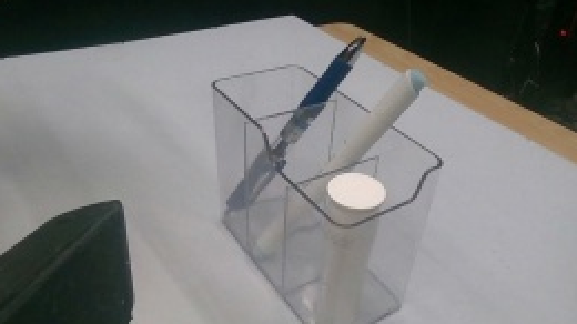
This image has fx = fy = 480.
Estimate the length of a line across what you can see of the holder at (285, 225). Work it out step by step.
True size ≈ 15.2 cm
Opposite edges: (236, 76), (406, 284)
Size in the image = sqrt((406 - 236)^2 + (284 - 76)^2) = 269 px
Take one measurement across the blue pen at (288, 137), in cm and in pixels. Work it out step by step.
True size ≈ 12.6 cm
Opposite edges: (233, 209), (365, 39)
Size in the image = sqrt((365 - 233)^2 + (209 - 39)^2) = 215 px
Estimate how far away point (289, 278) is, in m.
0.258
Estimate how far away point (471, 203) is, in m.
0.364
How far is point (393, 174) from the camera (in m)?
0.251
